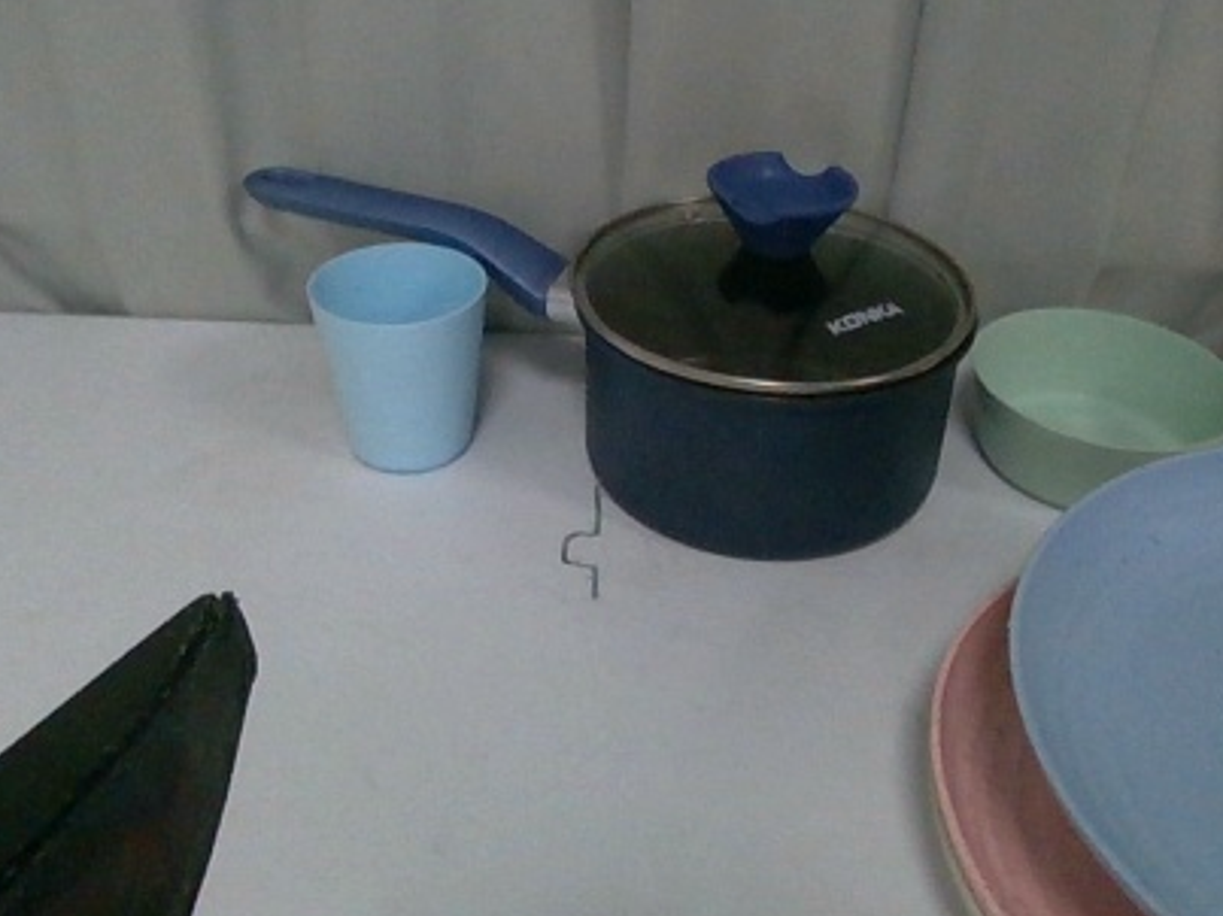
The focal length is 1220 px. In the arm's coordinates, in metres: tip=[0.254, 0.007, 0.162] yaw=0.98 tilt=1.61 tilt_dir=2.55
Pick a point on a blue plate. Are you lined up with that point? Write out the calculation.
Blue plate: at (1157, 653)
Going straight down, the gripper lands: below the image
Gap right in the image ≈ 0.198 m
Gap up in the image ≈ 0.253 m
Image right, in the arm's axes = (cos(yaw), sin(yaw)) = (cos(0.98), sin(0.98)) = (0.557, 0.830)
Image up, in the arm's axes = (-sin(yaw), cos(yaw)) = (-0.830, 0.557)
Move = gap right × image right + gap up × image up = 0.198 × (0.557, 0.830) + 0.253 × (-0.830, 0.557) = (-0.100, 0.305) m
Goal = tip + move = (0.254, 0.007) + (-0.100, 0.305) = (0.154, 0.312) m
Distance to move = √((-0.100)² + 0.305²) = 0.321 m
Lined up (within 0.02 m)? 0.321 ≥ 0.02, so no
